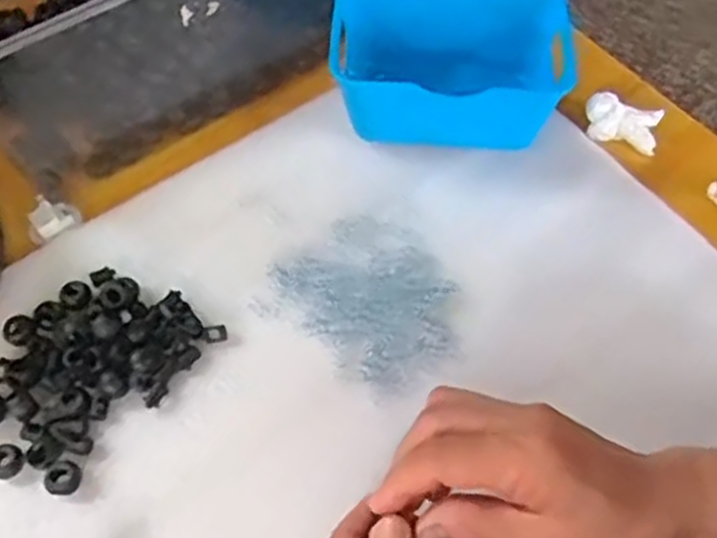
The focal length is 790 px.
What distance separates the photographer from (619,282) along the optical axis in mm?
488

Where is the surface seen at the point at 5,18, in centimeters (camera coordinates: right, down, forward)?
(-25.6, -18.3, 58.3)

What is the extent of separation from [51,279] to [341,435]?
0.205 metres

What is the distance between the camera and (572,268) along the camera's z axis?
491mm

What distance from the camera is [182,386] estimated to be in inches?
17.87

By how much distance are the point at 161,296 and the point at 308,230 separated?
98 millimetres

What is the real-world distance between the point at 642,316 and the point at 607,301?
23 mm

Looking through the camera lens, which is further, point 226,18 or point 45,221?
point 226,18

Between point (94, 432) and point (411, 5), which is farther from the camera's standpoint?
point (411, 5)

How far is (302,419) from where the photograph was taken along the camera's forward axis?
17.28 inches

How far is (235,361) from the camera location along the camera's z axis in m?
0.462

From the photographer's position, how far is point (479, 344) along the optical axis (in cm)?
46.5

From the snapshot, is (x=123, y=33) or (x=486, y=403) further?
(x=123, y=33)

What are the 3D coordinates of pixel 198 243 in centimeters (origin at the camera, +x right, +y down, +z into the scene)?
(-10.0, -1.6, 50.1)

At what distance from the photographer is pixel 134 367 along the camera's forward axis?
44.8 centimetres

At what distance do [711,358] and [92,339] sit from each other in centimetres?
36.1

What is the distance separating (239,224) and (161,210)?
53mm

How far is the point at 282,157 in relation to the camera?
0.529m

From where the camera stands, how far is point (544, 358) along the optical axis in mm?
465

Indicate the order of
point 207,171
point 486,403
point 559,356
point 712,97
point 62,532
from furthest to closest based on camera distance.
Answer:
point 712,97 > point 207,171 > point 559,356 > point 62,532 > point 486,403

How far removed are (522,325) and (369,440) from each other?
119 mm

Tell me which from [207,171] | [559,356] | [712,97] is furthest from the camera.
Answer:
[712,97]

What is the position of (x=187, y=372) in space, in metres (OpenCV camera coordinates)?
(-0.097, 0.059, 0.458)
